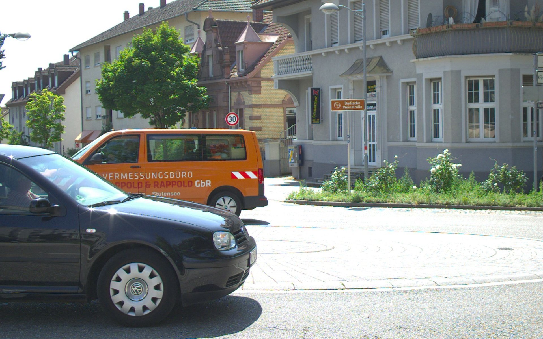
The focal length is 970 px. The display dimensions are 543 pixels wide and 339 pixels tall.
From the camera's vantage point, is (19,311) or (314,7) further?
(314,7)

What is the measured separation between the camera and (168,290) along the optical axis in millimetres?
7537

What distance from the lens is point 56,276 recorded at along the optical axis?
755 cm

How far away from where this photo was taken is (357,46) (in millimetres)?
39637

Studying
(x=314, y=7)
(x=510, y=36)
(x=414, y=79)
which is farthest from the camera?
(x=314, y=7)

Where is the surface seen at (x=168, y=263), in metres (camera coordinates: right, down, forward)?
(-0.78, 0.75, 7.48)

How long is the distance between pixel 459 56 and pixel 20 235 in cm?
2636

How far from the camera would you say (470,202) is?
2422 cm

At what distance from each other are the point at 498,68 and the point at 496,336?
25574 millimetres

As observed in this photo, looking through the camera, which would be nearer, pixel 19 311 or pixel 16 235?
pixel 16 235

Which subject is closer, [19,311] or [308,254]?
[19,311]

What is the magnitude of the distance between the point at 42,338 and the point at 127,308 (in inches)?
26.3

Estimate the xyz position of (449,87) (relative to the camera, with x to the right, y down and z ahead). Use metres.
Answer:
(6.21, -2.70, 33.41)

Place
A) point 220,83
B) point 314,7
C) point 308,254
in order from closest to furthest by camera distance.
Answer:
point 308,254
point 314,7
point 220,83

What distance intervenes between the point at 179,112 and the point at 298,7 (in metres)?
13.2

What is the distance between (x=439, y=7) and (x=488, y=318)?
27638mm

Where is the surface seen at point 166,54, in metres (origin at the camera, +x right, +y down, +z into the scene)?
(-5.89, -6.31, 55.20)

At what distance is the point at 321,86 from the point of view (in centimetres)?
4293

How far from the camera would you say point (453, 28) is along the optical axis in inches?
1276

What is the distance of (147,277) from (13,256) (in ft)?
3.48

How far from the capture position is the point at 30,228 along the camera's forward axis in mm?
7508

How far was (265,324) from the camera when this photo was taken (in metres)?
7.86

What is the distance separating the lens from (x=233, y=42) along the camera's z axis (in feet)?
188
